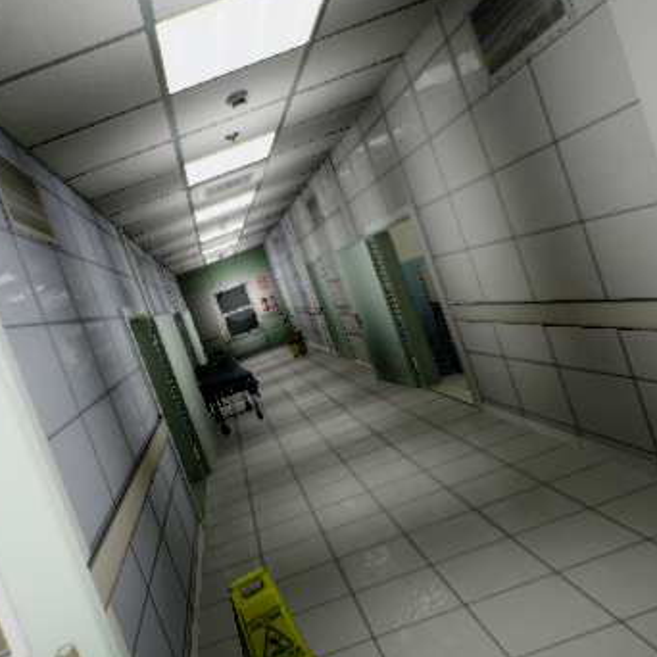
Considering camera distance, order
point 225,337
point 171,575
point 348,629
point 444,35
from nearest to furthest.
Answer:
point 348,629 → point 171,575 → point 444,35 → point 225,337

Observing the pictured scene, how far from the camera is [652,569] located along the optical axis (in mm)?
3237

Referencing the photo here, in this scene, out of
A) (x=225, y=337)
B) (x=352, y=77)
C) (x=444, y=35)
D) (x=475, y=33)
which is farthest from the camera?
(x=225, y=337)

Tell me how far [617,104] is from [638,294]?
1018mm

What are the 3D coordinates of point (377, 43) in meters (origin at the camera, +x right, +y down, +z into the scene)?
(0.31, -2.08, 4.68)

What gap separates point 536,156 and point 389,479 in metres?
2.80

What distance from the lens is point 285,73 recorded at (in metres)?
4.47

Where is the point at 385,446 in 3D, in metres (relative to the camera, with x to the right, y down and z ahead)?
(0.51, 1.19, 6.34)

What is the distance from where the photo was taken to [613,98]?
333 cm

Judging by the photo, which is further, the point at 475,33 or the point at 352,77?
the point at 352,77

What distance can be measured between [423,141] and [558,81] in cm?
196

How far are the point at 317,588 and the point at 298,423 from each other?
15.2 ft

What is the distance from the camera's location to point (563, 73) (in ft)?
11.8

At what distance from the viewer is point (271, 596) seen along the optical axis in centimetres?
296

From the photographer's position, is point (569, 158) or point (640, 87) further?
point (569, 158)

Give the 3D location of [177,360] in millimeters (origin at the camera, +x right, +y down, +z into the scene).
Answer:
(-1958, 409, 7641)

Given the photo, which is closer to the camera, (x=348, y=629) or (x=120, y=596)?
(x=120, y=596)

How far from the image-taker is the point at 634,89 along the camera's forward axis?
125 inches

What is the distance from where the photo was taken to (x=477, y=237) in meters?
5.26

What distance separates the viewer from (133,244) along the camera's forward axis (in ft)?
29.6

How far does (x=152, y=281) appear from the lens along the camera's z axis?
33.0ft

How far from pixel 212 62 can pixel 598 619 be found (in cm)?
355

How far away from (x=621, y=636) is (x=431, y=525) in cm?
161
